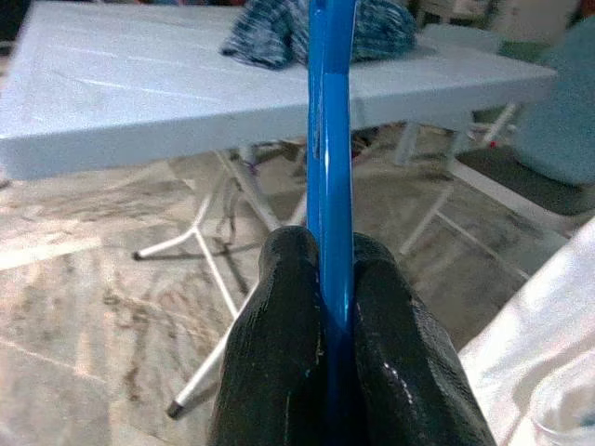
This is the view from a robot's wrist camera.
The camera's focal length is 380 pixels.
Along the optical axis, what's the offset from the spot at 125,136 to the spot at 217,54? A rough figure will do. 22 centimeters farther.
Along the optical axis, what's the offset from the spot at 114,74 to the spot at 142,378? A rough figure will do. 45 centimeters farther.
Along the optical axis, what's the offset from the spot at 33,328 to the spot at 24,265? A rough figure will do. 18 centimeters farther.
Find the depth of the spot at 128,88. A rough figure will do. 42 centimeters, roughly.
Could you tell me how far apart the spot at 24,265 and the spot at 125,136 really are? A rough figure will do. Looks like 111 centimeters.
